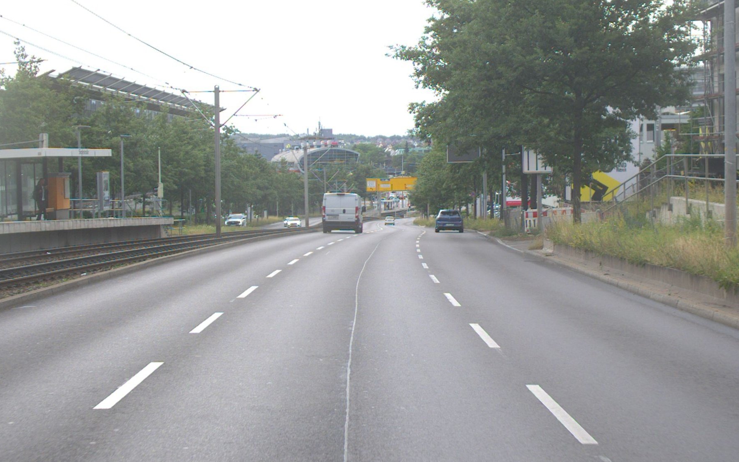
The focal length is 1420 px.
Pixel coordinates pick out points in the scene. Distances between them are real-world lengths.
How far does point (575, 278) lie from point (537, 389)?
18.7 meters

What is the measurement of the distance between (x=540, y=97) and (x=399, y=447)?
39.1 m

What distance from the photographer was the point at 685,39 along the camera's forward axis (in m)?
42.2

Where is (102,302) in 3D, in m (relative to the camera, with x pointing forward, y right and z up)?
(22.19, -4.19, -1.11)

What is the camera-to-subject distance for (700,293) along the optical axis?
2242 centimetres

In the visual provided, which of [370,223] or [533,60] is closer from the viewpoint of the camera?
[533,60]

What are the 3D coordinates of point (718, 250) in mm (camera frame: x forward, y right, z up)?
(23120, 5688, -317)

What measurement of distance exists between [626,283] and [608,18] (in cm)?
1741

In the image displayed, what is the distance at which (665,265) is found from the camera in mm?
25921

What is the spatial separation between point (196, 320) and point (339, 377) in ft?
21.8

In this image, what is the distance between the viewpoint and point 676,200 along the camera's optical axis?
117ft

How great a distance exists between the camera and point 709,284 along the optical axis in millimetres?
21723

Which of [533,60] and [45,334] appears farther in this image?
[533,60]

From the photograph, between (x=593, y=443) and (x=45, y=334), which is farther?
(x=45, y=334)

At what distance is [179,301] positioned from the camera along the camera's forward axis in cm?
2258

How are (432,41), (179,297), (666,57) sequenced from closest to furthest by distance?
(179,297)
(666,57)
(432,41)

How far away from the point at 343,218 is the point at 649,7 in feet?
123

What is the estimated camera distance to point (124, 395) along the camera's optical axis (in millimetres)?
11663

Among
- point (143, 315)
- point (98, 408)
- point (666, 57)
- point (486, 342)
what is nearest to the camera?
point (98, 408)

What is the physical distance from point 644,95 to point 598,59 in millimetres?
2083

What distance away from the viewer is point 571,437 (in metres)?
9.78

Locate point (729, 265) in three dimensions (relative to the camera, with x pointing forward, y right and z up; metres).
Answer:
(21.79, 5.53, -0.53)

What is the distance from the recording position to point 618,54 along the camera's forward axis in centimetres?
4115
